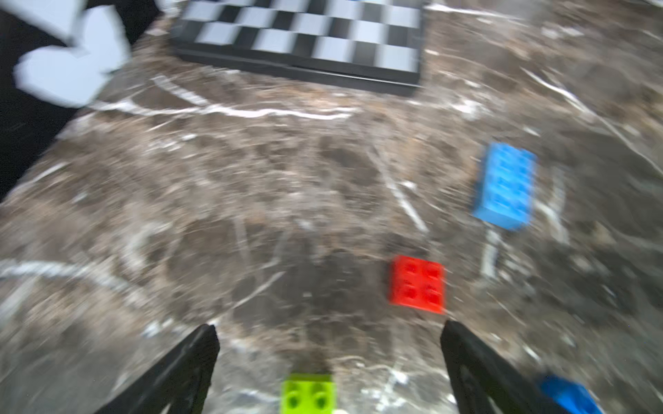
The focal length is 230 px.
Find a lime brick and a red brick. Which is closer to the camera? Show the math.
Lime brick: at (309, 394), depth ≈ 13.8 cm
Red brick: at (416, 283), depth ≈ 16.2 cm
Depths: 13.8 < 16.2
Closer to the camera: lime brick
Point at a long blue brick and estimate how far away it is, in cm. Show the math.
Location: (503, 186)
Opposite edges: (498, 226), (512, 146)
Span in pixels = √((512 - 498)² + (226 - 146)²) = 81 px
Real span ≈ 6.6 cm
Distance from the camera = focal length × real span / span in pixels = 230 × 6.6 / 81 = 18.7 cm
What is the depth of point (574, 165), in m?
0.219
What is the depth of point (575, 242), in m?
0.192
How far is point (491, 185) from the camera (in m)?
0.190
